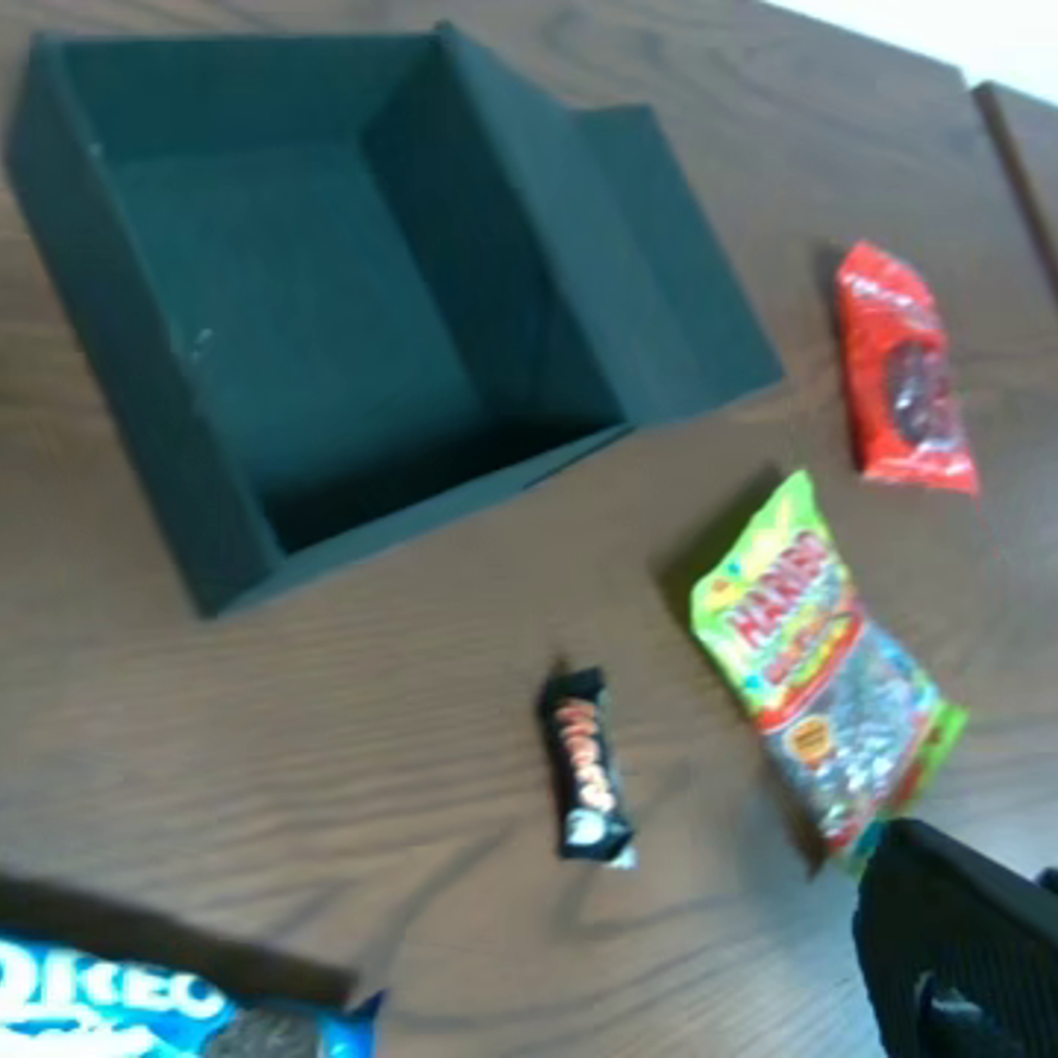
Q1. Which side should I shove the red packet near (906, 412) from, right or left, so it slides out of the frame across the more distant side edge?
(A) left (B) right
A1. (B) right

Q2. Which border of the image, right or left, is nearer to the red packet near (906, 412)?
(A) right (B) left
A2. (A) right

